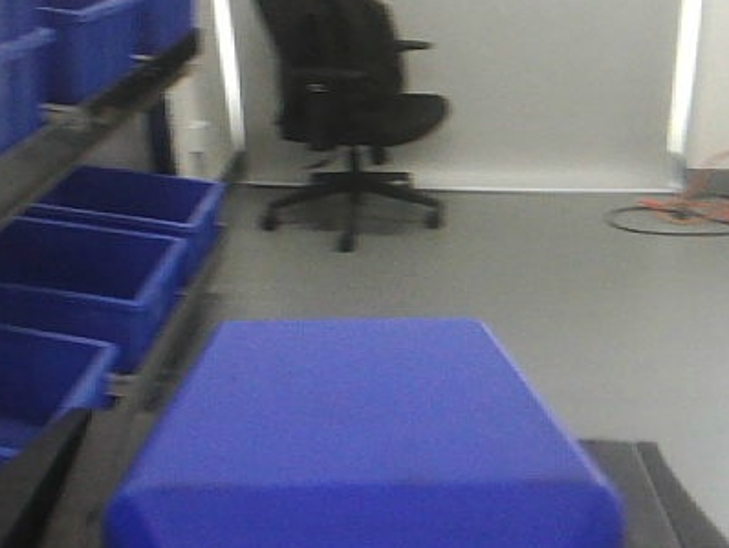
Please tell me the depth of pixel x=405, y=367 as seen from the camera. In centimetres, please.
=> Pixel x=405, y=367 sits about 10.5 centimetres away.
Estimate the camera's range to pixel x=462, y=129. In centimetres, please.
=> Close to 333.7 centimetres.
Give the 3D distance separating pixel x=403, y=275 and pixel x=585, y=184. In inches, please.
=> Approximately 40.1 inches.
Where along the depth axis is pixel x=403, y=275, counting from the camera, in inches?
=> Approximately 107.1 inches.
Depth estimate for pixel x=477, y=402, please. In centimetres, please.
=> Around 9.3 centimetres.
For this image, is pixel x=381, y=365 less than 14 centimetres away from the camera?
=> yes
